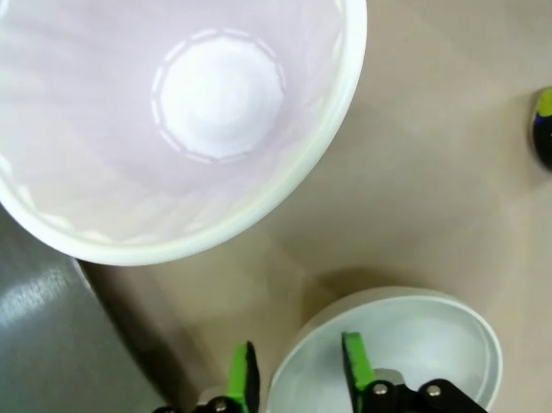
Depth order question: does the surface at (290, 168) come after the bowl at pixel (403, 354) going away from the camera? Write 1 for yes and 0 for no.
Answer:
0
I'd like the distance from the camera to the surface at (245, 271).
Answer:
17.2 cm.
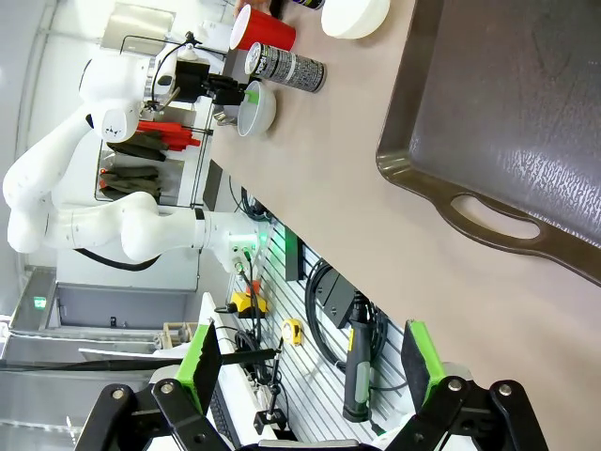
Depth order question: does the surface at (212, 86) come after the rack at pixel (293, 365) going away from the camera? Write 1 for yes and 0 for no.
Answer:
0
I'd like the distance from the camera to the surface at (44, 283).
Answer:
370.4 cm.
